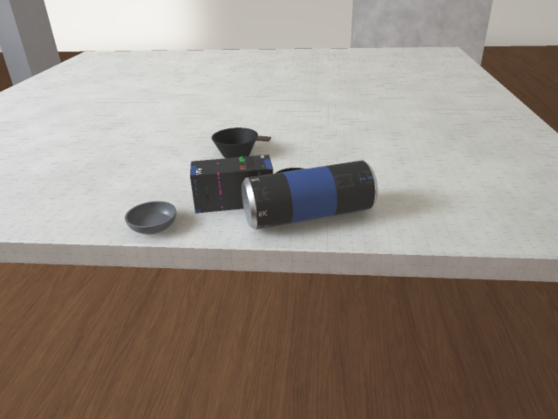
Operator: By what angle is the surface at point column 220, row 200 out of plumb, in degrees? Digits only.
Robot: 0
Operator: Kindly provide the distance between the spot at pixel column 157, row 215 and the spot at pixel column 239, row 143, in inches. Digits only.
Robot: 7.8
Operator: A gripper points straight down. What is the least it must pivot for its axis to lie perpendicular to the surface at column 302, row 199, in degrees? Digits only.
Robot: 69
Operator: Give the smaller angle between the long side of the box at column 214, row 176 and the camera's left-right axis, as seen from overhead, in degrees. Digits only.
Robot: 8
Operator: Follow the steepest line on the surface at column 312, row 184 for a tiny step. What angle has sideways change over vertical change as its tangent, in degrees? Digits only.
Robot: 50
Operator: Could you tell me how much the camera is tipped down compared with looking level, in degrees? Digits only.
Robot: 31
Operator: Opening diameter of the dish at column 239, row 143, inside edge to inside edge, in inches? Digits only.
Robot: 2.3
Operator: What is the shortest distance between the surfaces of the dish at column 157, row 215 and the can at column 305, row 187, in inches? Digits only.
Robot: 2.8
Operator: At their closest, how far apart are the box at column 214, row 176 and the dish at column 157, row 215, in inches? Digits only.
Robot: 0.8
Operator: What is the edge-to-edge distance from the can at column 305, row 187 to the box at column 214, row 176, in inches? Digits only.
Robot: 0.2
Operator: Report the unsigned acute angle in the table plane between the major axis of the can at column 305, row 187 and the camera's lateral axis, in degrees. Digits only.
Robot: 16
